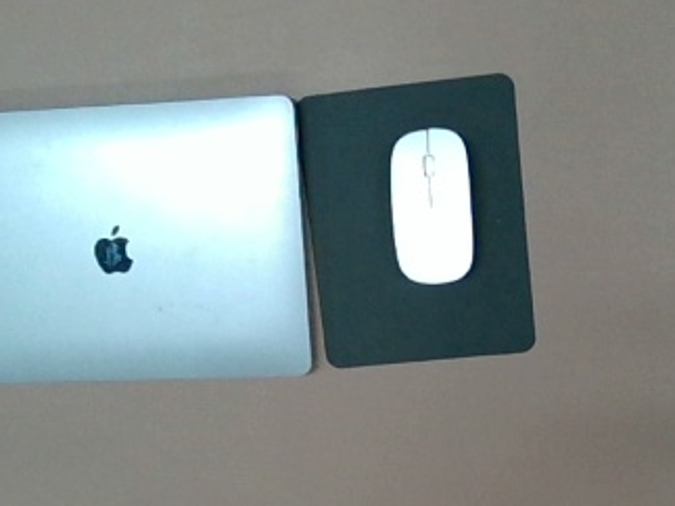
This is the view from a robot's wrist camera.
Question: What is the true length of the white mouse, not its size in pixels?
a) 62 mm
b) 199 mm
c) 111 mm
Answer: c

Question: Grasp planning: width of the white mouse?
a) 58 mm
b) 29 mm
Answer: a

